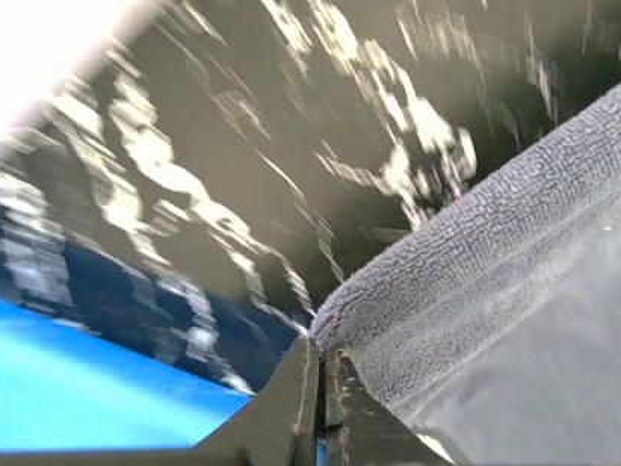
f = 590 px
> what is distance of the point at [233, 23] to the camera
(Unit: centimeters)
39.3 cm
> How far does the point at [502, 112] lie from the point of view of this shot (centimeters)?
34.2 cm
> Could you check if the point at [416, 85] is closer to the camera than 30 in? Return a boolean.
true
